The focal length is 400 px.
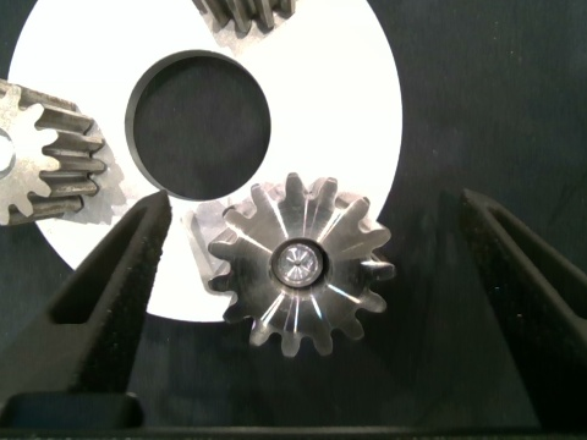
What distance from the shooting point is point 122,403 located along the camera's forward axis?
61mm

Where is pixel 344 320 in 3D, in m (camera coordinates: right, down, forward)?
(0.014, 0.028, 0.109)

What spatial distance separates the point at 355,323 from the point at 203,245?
5.7 cm

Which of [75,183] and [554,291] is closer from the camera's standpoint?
[554,291]

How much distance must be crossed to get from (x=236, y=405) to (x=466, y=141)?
0.419 feet

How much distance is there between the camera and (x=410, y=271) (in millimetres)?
143

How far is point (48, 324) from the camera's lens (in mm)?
74

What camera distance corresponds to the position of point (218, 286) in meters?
0.110

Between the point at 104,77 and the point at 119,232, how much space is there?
6.2 centimetres

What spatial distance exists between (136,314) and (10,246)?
0.091 meters

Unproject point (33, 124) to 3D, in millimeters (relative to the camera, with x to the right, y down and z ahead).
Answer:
(-72, -27, 106)

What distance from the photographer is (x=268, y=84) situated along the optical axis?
0.128m

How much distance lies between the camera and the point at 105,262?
0.092 m

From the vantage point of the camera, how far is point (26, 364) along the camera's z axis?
0.220ft

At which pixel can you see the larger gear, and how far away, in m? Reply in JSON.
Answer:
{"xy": [297, 264], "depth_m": 0.108}

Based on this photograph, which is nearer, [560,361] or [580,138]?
[560,361]

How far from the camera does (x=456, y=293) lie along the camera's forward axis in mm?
143
